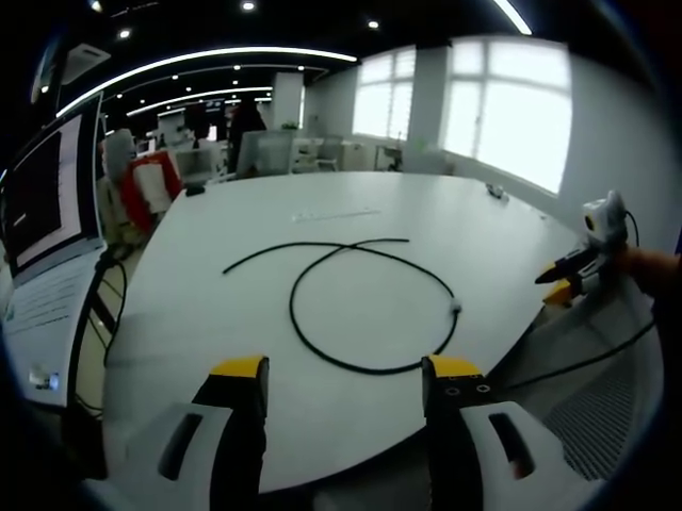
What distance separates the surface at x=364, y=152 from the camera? 3.22 metres
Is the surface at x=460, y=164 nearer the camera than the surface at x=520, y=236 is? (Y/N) N
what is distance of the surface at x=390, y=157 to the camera 2.93 metres
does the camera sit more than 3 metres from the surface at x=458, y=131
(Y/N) N
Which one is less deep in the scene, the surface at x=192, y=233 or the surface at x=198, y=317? The surface at x=198, y=317
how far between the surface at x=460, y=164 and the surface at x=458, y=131 0.44 metres
